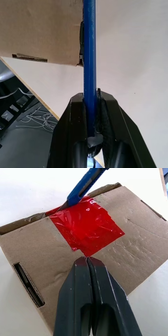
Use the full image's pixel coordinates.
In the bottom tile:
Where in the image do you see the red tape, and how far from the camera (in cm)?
(86, 229), 12.3 cm

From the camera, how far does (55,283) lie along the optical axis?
93 mm

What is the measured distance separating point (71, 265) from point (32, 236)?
0.129 ft

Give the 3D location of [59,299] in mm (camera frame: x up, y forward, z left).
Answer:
(-23, 66, 12)

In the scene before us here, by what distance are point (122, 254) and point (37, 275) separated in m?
0.070

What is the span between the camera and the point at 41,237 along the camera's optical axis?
0.361 ft

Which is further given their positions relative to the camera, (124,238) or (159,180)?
(159,180)

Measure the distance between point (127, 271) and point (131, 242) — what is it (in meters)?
0.030

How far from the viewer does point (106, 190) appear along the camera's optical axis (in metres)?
0.161

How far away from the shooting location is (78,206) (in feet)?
0.447

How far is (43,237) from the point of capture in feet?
0.362

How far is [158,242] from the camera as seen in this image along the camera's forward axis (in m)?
0.130

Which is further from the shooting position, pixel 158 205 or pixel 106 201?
pixel 158 205

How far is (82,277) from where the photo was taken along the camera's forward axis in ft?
0.238

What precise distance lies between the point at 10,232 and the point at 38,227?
23mm

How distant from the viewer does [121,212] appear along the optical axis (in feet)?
0.473

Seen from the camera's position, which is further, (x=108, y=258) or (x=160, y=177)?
(x=160, y=177)

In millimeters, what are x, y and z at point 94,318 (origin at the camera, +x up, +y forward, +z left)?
(-30, 63, -5)
